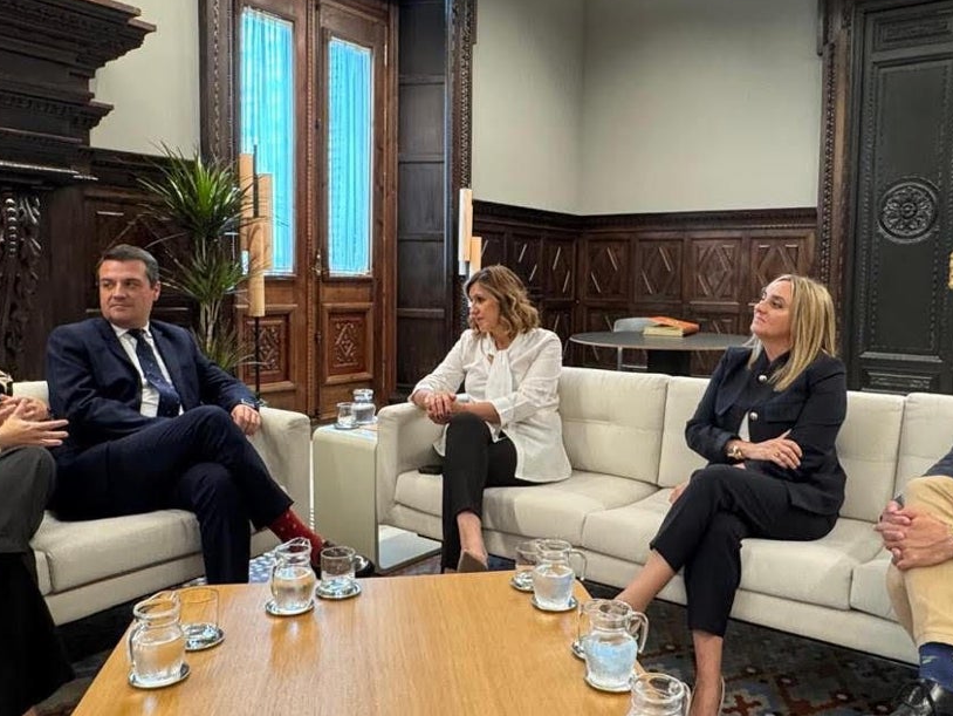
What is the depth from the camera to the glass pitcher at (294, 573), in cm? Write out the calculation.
Opposite edges: (296, 539), (289, 616)
True size parallel to the image plane ~ 15.3 cm
Size in the image = sqrt((296 - 289)**2 + (616 - 539)**2) = 77 px
Focal length ~ 780 px
Distance from the camera = focal length * true size / size in the image = 780 * 15.3 / 77 = 155.0 cm
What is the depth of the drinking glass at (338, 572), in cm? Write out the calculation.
Opposite edges: (338, 545), (338, 600)
True size parallel to the image plane ~ 11.6 cm
Size in the image = 600 - 545 = 55 px
Distance from the camera = focal length * true size / size in the image = 780 * 11.6 / 55 = 164.5 cm
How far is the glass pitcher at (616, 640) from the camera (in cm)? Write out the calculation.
Opposite edges: (612, 599), (612, 693)
True size parallel to the image plane ~ 15.3 cm
Size in the image = 693 - 599 = 94 px
Distance from the camera = focal length * true size / size in the image = 780 * 15.3 / 94 = 127.0 cm
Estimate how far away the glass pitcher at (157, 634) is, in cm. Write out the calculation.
Opposite edges: (153, 595), (160, 688)
True size parallel to the image plane ~ 15.2 cm
Size in the image = sqrt((160 - 153)**2 + (688 - 595)**2) = 93 px
Distance from the camera = focal length * true size / size in the image = 780 * 15.2 / 93 = 127.5 cm
